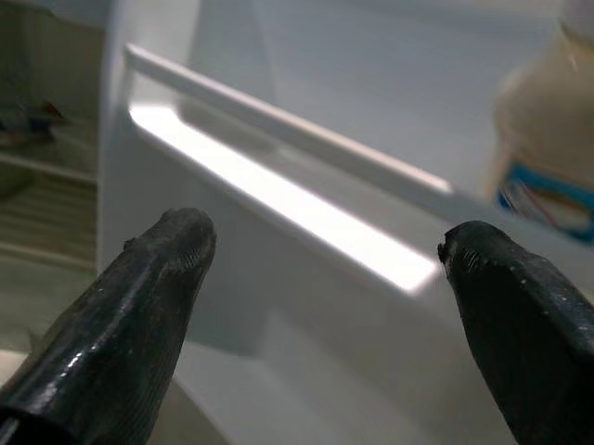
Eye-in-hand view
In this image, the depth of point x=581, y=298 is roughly 6.3 centimeters.
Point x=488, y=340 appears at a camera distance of 7.8 centimeters.
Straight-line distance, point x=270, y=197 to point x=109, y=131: 15.5 centimeters.
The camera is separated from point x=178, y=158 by 23.3 centimeters.
